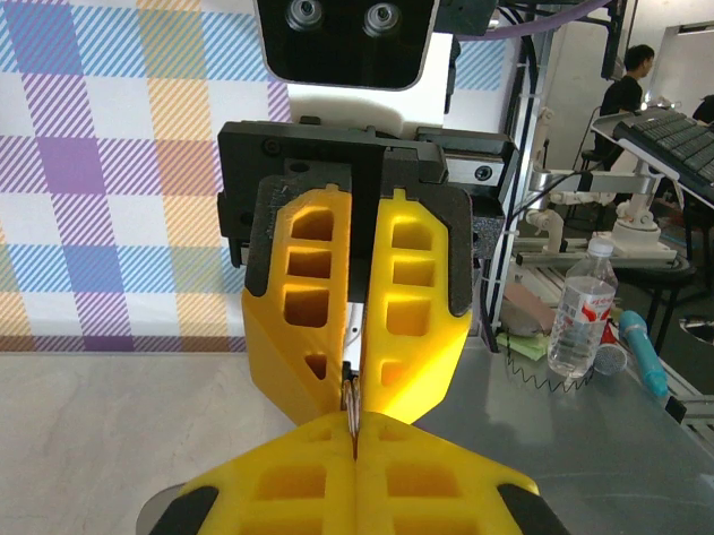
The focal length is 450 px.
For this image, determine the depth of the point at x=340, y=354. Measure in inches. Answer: 4.0 in.
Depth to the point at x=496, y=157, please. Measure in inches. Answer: 6.0 in.
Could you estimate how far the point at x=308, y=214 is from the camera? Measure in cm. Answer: 12.1 cm.
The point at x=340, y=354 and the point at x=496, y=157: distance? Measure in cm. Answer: 9.3 cm.
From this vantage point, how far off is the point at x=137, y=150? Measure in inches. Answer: 26.9 in.
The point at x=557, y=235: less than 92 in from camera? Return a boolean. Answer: True
